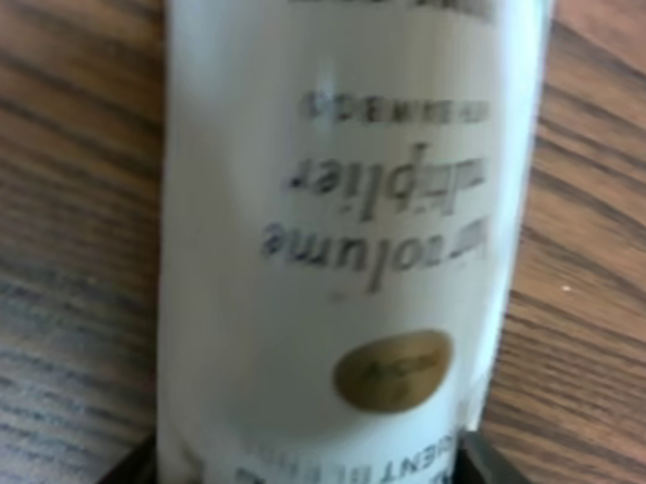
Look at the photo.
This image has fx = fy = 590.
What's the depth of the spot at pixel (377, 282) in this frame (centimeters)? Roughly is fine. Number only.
7
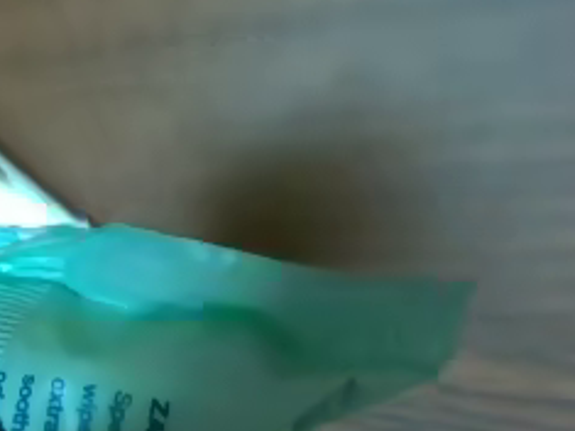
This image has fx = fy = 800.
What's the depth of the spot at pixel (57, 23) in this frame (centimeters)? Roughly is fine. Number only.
24
